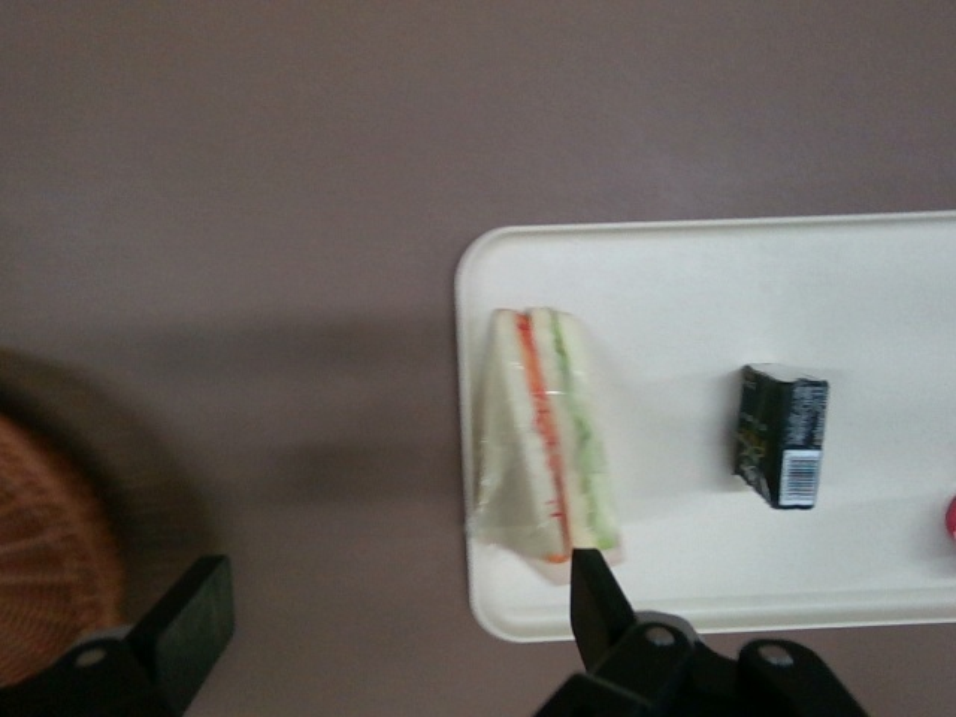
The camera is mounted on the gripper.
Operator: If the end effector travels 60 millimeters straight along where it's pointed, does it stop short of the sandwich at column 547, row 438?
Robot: Yes
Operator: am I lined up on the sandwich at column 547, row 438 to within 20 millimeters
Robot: No
